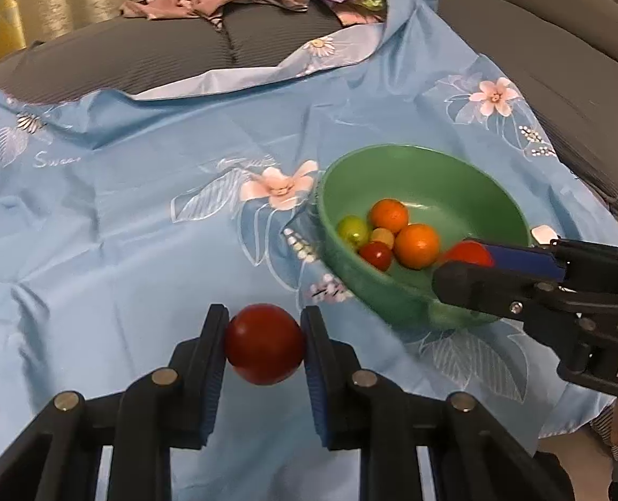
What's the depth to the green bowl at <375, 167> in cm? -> 34.5
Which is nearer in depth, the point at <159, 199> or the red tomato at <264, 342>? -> red tomato at <264, 342>
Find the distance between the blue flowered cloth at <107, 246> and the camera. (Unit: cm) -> 28.8
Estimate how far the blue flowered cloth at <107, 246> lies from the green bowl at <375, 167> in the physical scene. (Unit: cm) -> 29.5
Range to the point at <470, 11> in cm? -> 61.9
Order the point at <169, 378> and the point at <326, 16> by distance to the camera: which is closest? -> point at <169, 378>
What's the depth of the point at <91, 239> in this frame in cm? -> 28.4
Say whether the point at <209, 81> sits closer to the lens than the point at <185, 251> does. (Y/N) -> N.
